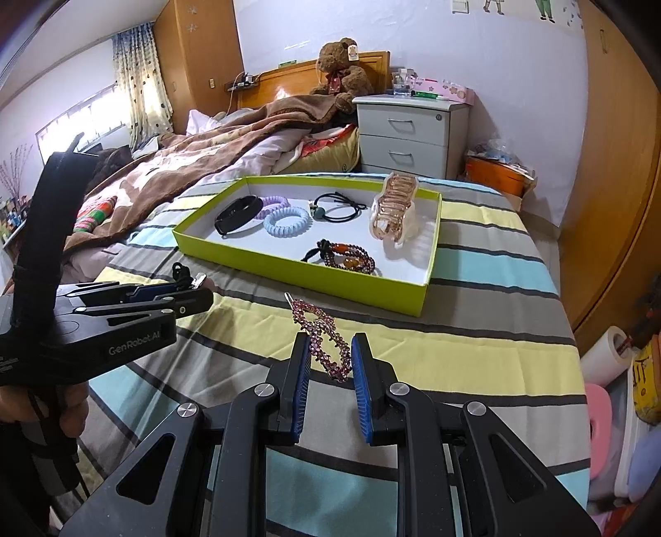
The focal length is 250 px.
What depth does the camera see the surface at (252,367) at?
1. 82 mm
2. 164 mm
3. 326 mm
2.
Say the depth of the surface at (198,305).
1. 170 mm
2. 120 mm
1.
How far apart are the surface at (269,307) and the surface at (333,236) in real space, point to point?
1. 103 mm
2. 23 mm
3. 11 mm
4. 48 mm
1.
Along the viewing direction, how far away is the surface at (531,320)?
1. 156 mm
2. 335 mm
1.
